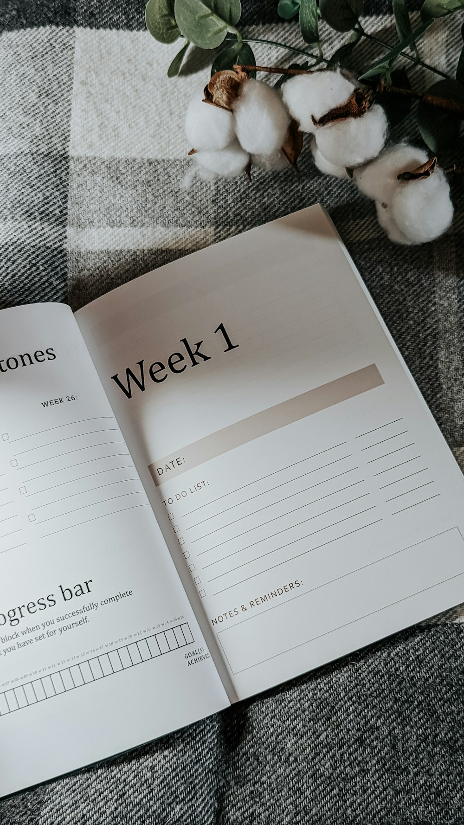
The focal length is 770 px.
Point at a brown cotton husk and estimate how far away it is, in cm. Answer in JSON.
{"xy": [348, 108], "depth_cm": 36.2}
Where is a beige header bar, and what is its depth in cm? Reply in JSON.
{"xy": [266, 423], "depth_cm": 39.2}
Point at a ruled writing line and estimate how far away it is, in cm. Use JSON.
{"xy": [272, 490], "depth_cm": 38.7}
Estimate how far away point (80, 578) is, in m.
0.374
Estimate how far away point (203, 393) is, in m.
0.396
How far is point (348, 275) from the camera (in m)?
0.409
